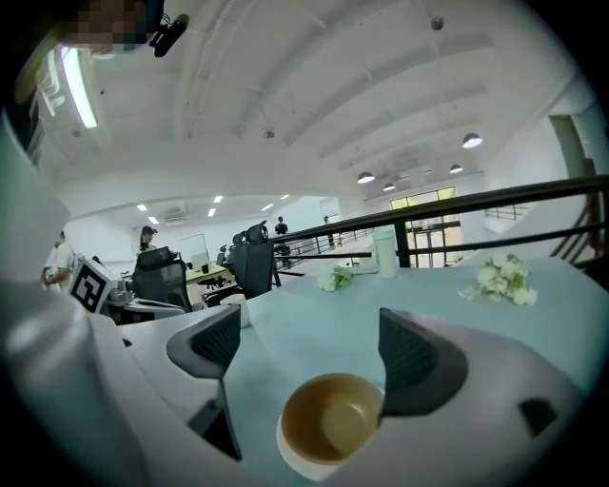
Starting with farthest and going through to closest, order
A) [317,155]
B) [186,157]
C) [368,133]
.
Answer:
[317,155]
[368,133]
[186,157]

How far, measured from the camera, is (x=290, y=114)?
8.693 ft

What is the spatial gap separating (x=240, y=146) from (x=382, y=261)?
148.55 inches

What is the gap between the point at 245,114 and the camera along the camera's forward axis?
2.26m

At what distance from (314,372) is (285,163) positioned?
432.1cm

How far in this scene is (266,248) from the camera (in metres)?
1.00

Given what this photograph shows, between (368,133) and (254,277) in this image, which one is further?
(368,133)

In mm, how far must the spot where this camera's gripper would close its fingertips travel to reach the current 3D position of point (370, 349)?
235

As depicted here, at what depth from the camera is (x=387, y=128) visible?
3.19 m

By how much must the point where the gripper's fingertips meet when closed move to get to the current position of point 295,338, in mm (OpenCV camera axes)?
(-19, 184, 202)

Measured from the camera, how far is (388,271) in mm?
509

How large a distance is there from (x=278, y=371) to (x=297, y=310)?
0.23 meters

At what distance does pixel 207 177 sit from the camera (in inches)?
95.05

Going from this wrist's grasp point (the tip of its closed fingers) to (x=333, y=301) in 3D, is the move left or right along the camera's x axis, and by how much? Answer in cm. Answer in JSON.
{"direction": "right", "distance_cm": 9.8}

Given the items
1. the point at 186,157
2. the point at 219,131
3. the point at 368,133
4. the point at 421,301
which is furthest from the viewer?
the point at 368,133

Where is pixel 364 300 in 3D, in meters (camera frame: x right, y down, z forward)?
(0.182, 0.185, 0.409)

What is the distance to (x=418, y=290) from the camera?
1.188 ft

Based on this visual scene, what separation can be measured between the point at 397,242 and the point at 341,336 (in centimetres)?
62.0

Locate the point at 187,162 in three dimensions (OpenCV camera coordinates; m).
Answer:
(-2.313, -1.533, 2.120)

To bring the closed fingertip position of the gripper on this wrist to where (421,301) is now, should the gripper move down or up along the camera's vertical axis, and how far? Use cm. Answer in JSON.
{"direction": "down", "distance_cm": 11.2}

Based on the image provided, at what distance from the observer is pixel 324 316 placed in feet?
1.25

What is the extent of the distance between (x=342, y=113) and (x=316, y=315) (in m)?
4.21

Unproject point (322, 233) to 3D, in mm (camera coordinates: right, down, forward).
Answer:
(115, -51, 1036)

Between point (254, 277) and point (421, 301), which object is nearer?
point (421, 301)

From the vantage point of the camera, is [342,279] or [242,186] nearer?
[342,279]

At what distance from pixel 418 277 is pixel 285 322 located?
18.98 inches

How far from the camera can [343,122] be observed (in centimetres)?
309.0
